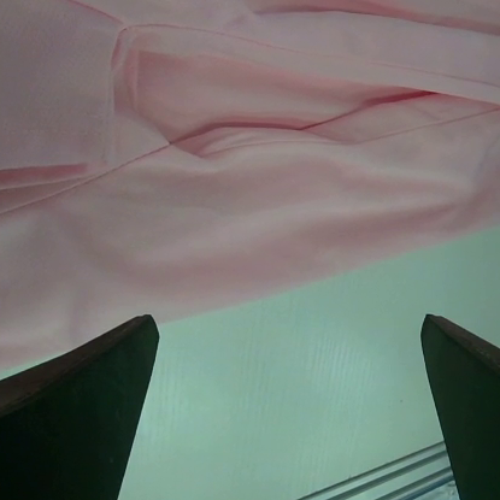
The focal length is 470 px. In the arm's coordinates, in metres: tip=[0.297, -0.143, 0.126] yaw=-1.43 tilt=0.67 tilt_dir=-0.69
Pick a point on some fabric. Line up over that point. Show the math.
Fabric: at (168, 145)
Going straight down, the gripper lands at: (182, 224)
Gap right in the image ≈ -0.004 m
Gap up in the image ≈ 0.039 m
Image right, in the arm's axes = (cos(yaw), sin(yaw)) = (cos(-1.43), sin(-1.43)) = (0.140, -0.990)
Image up, in the arm's axes = (-sin(yaw), cos(yaw)) = (0.990, 0.140)
Move = gap right × image right + gap up × image up = -0.004 × (0.140, -0.990) + 0.039 × (0.990, 0.140) = (0.038, 0.009) m
New position = tip + move = (0.297, -0.143) + (0.038, 0.009) = (0.335, -0.134) m
Length of the move = √(0.038² + 0.009²) = 0.039 m
Lined up before the move (within 0.02 m)? 0.039 ≥ 0.02, so no
